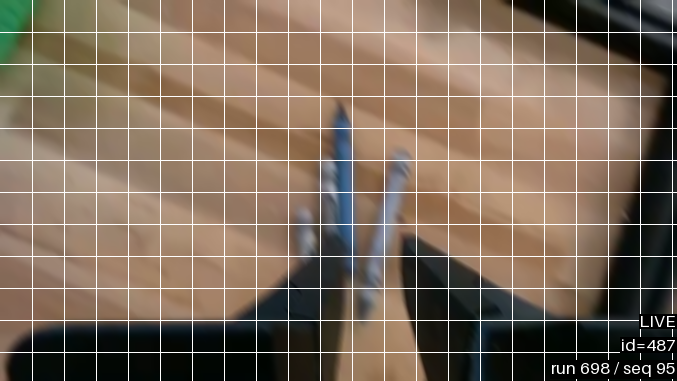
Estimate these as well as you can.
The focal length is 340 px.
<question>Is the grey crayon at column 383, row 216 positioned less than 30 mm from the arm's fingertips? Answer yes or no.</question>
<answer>no</answer>
